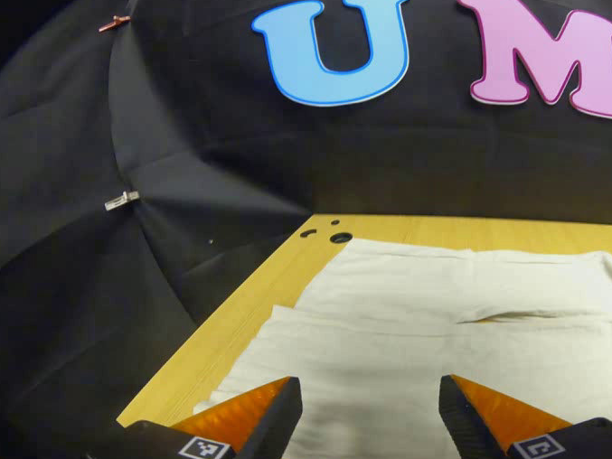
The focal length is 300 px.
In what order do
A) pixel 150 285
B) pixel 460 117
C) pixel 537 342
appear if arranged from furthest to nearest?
pixel 150 285, pixel 460 117, pixel 537 342

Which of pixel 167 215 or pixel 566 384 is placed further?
pixel 167 215

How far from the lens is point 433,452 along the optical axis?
17.8 cm

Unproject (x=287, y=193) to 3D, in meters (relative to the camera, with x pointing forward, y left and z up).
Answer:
(0.796, 0.052, 0.112)

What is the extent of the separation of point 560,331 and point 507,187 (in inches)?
15.06

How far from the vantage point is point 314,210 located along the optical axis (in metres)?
0.809

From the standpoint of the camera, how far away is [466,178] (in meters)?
0.545

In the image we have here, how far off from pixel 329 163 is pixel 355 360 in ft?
1.652

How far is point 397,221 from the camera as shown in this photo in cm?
71.6

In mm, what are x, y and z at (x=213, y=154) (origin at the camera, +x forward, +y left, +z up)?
(785, 273, 246)

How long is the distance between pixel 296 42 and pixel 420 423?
0.750 meters

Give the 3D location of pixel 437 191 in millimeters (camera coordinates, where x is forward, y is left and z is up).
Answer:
(600, -291, 104)

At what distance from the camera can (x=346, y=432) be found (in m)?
0.233

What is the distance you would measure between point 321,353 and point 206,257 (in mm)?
626

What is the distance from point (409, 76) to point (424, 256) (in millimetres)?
407

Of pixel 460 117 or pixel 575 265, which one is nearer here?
pixel 575 265

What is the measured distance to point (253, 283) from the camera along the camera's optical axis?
1.939 ft

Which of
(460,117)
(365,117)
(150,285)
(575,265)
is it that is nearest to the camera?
(575,265)

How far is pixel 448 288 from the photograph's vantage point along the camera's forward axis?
0.418 metres

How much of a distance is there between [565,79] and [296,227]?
80.8cm

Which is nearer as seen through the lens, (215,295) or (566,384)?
(566,384)

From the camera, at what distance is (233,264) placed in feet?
3.004

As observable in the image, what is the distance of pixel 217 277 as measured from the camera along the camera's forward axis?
2.964 ft
